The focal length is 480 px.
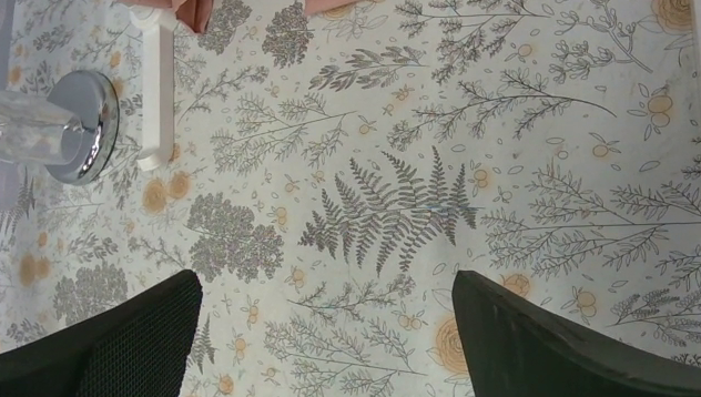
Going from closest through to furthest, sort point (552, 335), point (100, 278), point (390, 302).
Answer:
point (552, 335) → point (390, 302) → point (100, 278)

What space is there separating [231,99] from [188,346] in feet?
1.271

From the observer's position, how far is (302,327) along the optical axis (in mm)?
416

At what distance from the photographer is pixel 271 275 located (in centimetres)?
43.9

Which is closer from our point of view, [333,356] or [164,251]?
[333,356]

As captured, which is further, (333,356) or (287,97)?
(287,97)

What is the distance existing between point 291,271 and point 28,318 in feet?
1.484

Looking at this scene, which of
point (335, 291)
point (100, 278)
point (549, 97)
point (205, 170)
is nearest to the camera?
point (549, 97)

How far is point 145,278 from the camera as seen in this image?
52.2 cm

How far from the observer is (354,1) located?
41.9 centimetres

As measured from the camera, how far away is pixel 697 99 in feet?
0.985

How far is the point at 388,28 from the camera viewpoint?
408 millimetres

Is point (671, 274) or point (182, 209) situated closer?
point (671, 274)

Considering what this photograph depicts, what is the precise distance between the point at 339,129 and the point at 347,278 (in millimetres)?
129

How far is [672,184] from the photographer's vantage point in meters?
0.301

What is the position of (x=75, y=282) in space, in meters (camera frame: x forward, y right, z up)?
(0.586, -0.349, -0.106)

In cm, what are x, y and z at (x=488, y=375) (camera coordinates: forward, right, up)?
(11.8, 3.4, -4.4)

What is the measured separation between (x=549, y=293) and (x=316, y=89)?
0.842ft

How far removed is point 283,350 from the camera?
0.424 m

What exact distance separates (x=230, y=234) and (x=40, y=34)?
48.5 cm

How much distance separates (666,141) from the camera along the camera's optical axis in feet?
1.001

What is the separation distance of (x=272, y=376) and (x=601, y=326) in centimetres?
27.2

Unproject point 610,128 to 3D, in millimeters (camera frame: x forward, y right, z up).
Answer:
(321, 169, 46)
